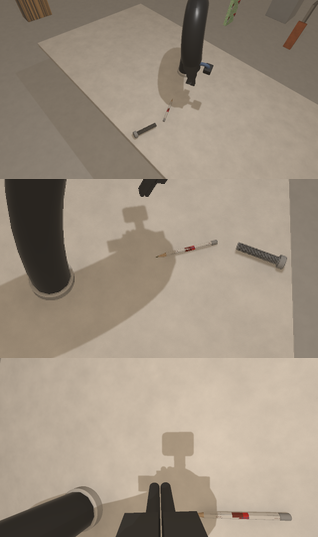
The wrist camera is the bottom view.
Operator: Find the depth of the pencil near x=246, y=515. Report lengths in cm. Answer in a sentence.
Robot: Relative to the camera, the pencil near x=246, y=515 sits at a depth of 23.9 centimeters.
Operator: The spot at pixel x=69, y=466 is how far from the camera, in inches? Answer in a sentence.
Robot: The spot at pixel x=69, y=466 appears at a camera distance of 13.4 inches.
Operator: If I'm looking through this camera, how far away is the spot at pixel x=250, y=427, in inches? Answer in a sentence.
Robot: In this image, the depth of the spot at pixel x=250, y=427 is roughly 9.6 inches.
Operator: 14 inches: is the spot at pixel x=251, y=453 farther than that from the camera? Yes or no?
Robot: No
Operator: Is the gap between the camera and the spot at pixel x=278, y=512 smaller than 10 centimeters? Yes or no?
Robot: No
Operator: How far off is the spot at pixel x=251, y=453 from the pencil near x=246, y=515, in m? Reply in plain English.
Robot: Straight-line distance, the pencil near x=246, y=515 to the spot at pixel x=251, y=453: 0.098 meters.
